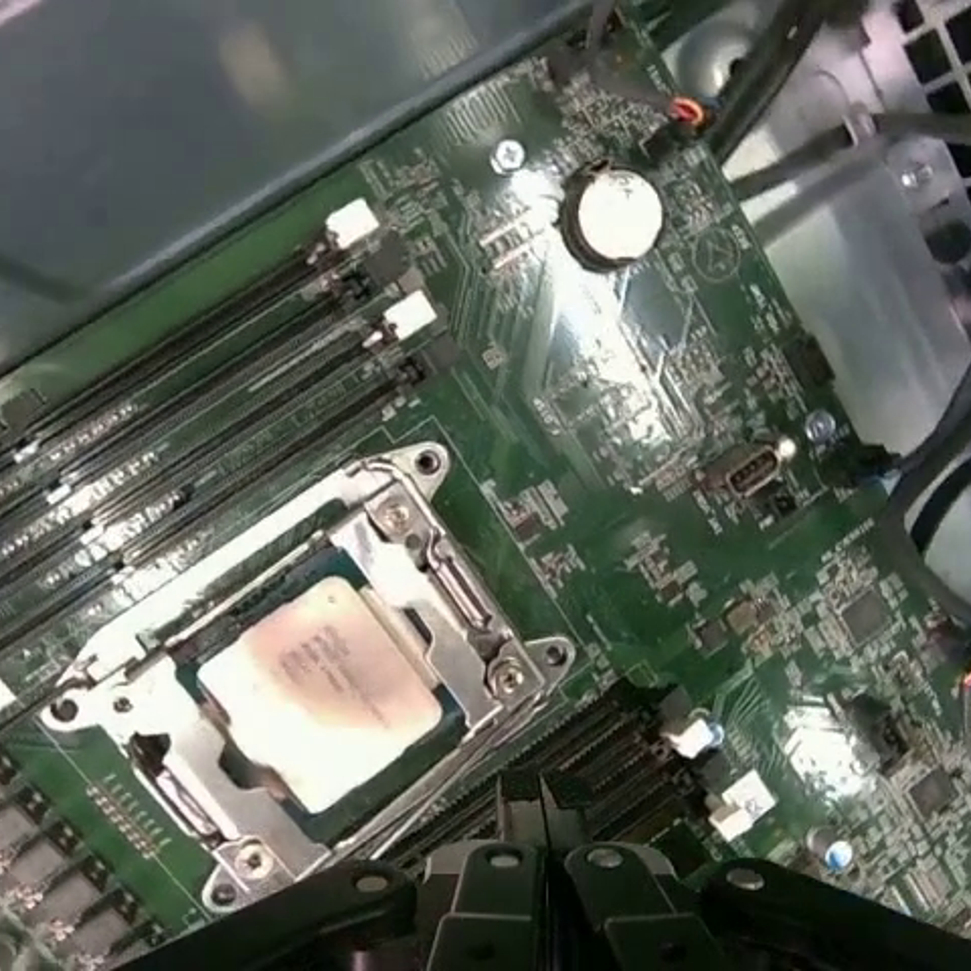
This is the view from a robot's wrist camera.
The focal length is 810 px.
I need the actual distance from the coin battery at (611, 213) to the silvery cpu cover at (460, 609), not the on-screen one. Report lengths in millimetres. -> 95 millimeters.
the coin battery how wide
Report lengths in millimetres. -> 24 millimeters.
